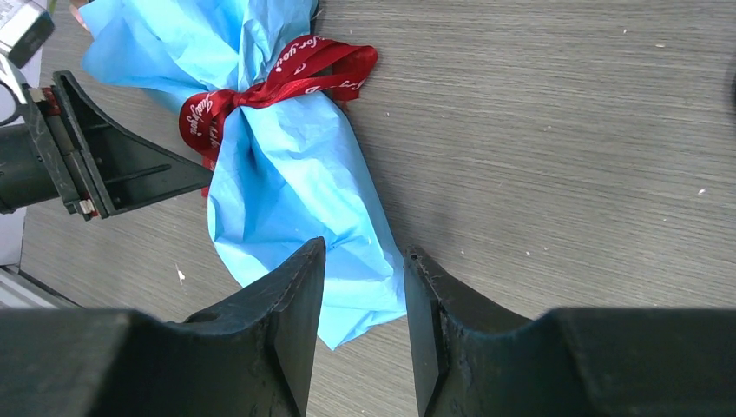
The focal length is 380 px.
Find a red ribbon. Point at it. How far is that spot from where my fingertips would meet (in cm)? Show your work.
Where the fingertips would meet: at (362, 252), depth ≈ 14.9 cm
Red ribbon: at (312, 52), depth ≈ 28.1 cm
Forward = object depth − fingertip depth = 28.1 − 14.9 = 13.2 cm
Right of the fingertips ≈ -4.0 cm
Down from the fingertips ≈ -13.5 cm
Straight-line distance = √(forward² + right² + down²) = √(13.2² + (-4.0)² + (-13.5)²) = 19.3 cm
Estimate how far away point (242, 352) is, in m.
0.05
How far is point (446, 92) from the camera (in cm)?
28.0
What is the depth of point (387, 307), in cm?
24.6
